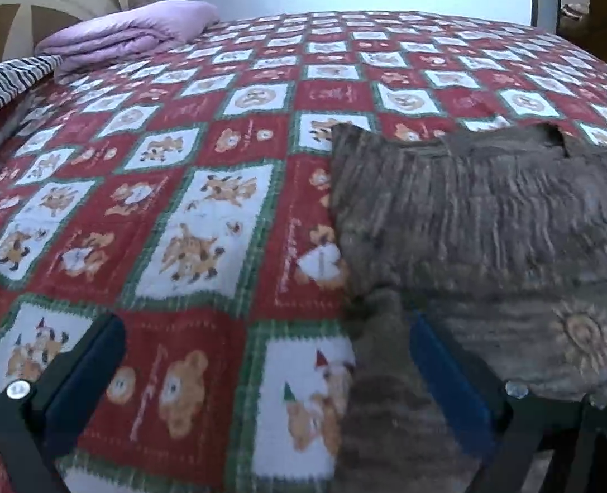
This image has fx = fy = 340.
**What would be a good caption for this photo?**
A robot gripper reaches toward a brown garment on a festive, bear-print bedspread.

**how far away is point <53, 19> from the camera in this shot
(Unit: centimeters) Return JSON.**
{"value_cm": 73}

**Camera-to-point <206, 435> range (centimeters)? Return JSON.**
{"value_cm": 13}

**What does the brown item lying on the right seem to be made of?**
Soft, textured fabric

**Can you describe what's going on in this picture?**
A gripper with two dark fingers is positioned over a bed covered in a red, white and green checked bedspread printed with cartoon animals. A brown, streaky piece of clothing is laid out on the right side. Farther back on the left there is a bundle of light purple bedding and something with black and white stripes.

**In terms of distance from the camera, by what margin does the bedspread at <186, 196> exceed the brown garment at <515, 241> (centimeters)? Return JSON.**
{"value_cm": 6}

